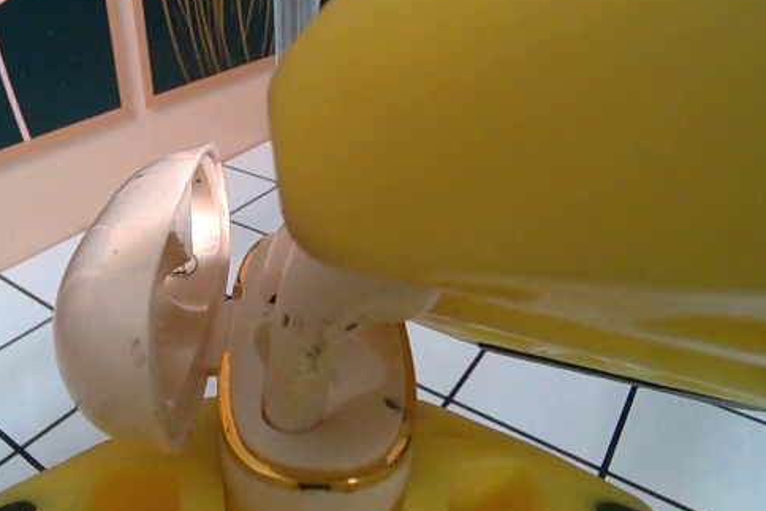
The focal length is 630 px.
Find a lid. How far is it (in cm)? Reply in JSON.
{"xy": [144, 283], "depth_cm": 6.9}
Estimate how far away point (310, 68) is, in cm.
4.1
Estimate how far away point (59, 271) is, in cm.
57.5
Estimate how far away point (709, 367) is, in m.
0.071
